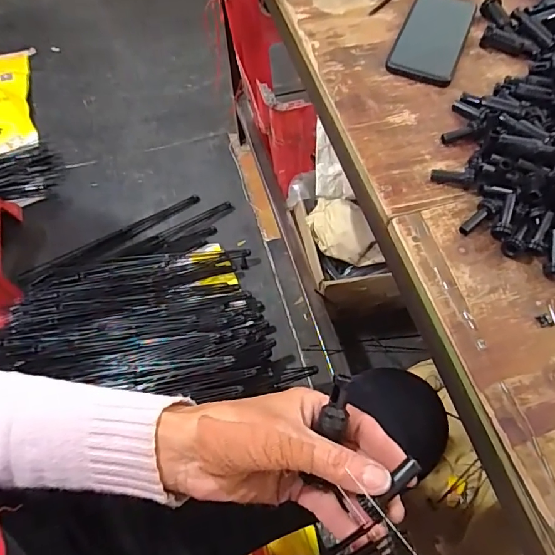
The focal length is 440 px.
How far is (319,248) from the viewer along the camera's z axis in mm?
980

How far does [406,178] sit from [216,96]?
1.261 metres

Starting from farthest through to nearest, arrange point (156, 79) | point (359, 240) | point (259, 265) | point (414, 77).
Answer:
1. point (156, 79)
2. point (259, 265)
3. point (359, 240)
4. point (414, 77)

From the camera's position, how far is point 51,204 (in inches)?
51.59

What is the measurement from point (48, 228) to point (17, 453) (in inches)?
44.15

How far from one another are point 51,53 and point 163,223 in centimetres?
85.6

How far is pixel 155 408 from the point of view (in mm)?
278

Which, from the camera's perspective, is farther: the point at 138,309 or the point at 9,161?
the point at 9,161

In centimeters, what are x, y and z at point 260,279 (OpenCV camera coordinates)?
(-4.5, 0.4, 120.3)

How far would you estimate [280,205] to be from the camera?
3.687ft

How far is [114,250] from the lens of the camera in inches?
48.02

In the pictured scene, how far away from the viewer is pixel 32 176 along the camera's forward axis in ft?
4.347

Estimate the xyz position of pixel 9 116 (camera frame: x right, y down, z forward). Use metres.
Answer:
(-0.853, -0.514, 1.453)

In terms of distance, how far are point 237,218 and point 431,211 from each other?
3.020ft

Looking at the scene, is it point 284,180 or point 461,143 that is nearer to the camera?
point 461,143

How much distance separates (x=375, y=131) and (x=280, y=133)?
534 millimetres

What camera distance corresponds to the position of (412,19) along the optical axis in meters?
0.516

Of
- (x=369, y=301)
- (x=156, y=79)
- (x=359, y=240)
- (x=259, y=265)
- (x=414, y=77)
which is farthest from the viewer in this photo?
(x=156, y=79)

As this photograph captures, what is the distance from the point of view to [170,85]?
1.563m

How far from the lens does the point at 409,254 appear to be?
380 millimetres

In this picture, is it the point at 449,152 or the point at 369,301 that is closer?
the point at 449,152

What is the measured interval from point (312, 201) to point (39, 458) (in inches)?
32.57

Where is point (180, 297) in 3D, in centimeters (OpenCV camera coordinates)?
(-24.4, 5.1, 113.7)
